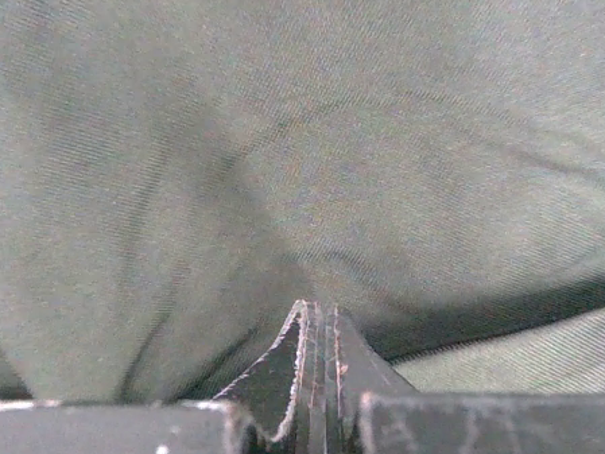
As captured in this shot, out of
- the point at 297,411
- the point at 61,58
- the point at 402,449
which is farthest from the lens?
the point at 61,58

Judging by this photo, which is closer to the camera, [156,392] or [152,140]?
[152,140]

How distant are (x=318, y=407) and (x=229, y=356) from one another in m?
0.111

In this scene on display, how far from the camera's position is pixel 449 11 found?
0.152 meters

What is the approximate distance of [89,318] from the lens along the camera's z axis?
17.1 centimetres

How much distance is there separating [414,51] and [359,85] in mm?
19

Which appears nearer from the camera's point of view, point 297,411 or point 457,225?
point 297,411

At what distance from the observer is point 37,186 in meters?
0.159

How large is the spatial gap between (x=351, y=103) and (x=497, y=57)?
46mm

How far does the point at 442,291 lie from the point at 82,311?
118mm

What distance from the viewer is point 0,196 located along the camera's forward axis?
158mm

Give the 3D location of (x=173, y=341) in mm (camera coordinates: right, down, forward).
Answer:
(-43, 38, 178)

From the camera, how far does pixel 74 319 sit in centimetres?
17.0

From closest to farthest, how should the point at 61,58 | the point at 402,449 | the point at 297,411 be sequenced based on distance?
the point at 402,449 → the point at 297,411 → the point at 61,58

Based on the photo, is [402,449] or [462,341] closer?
[402,449]

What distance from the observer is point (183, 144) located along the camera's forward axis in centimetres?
16.2

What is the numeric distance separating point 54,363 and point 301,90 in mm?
116

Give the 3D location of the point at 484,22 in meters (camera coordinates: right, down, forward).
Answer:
(0.053, -0.059, 0.152)

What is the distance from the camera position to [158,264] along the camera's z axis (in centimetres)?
17.1

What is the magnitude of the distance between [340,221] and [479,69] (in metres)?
0.063

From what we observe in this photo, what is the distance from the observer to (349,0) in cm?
15.2

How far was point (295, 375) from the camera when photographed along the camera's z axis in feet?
0.298

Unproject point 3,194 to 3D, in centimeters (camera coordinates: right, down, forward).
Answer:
(-8.6, -0.9, 15.8)
